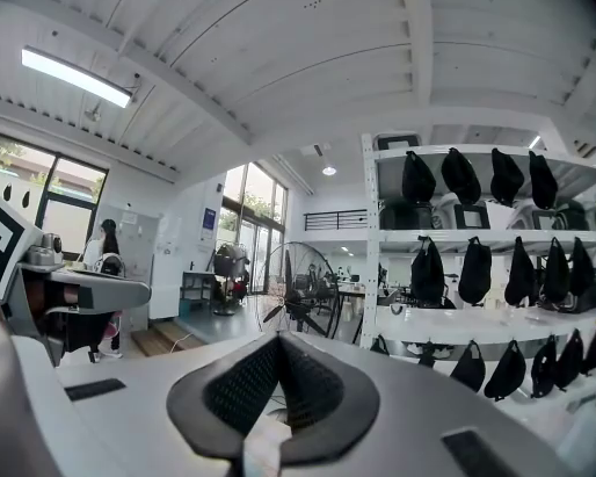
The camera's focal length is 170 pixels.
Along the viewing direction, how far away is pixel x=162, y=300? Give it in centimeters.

Approx. 219.6 cm

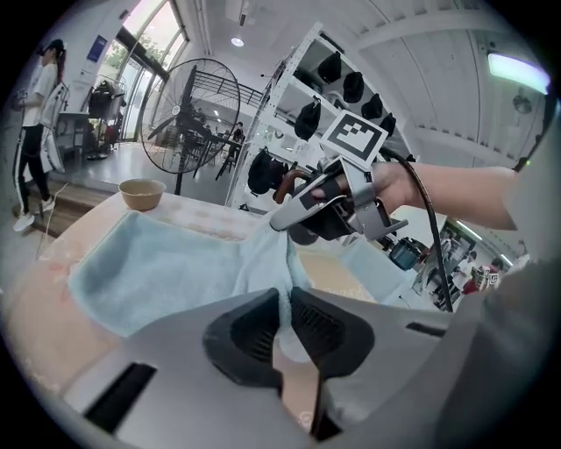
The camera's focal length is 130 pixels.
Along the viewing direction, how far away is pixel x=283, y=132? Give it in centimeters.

Approx. 73.3 cm

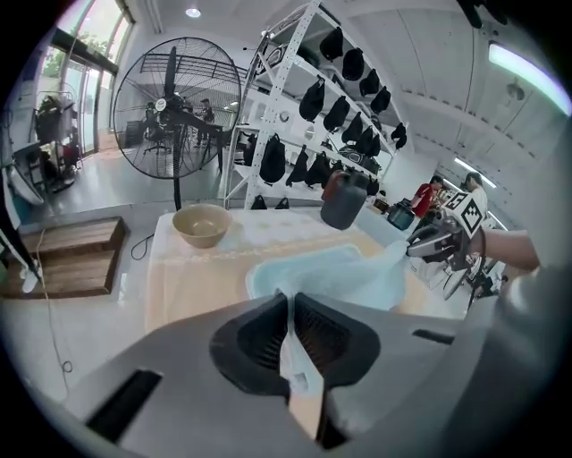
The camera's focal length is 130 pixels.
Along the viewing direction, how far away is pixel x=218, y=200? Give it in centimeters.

Approx. 133.5 cm

